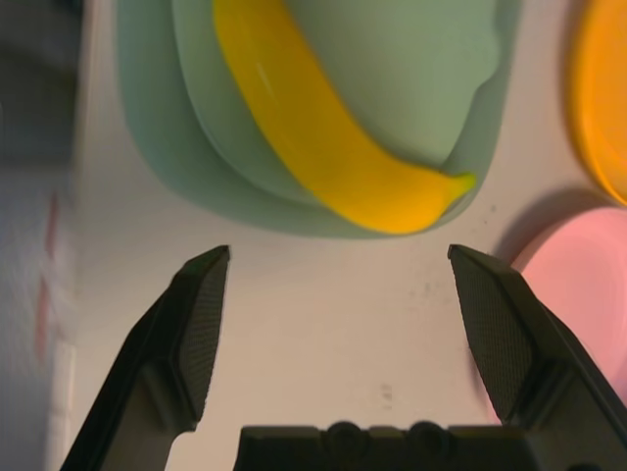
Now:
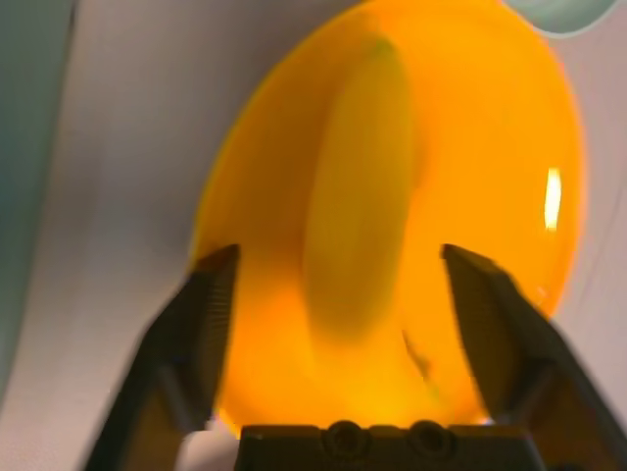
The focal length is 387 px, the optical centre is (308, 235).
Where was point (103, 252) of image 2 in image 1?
[526, 82]
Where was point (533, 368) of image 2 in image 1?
on the gripper
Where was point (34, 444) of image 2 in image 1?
[500, 174]
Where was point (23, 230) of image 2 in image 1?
[504, 71]
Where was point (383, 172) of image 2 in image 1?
out of view
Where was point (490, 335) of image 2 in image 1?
on the gripper
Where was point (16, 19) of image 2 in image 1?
out of view
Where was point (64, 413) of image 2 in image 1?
[509, 161]
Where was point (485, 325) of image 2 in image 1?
on the gripper
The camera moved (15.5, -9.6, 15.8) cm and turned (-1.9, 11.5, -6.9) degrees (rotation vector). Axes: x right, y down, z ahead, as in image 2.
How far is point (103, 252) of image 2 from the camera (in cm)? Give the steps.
Same point in image 1: (526, 82)
Lens distortion: small
With the camera's turn undone = (526, 82) rotated by (1.9, -11.5, 6.9) degrees = (451, 102)
Parallax in x = 451 − 103 = 348 px
Pixels from centre = 451 − 308 = 143 px
Depth = (focal length × move right − pixels from centre × move ahead) ÷ parallax = (387 × 15.5 − 143 × 15.8) ÷ 348 = (5998.5 − 2259.4) ÷ 348 = 3739.1 ÷ 348 = 10.7 cm
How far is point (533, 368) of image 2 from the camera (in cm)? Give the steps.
Same point in image 1: it moves with the camera, so can't triangulate
Estimated depth ≈ 7.8 cm
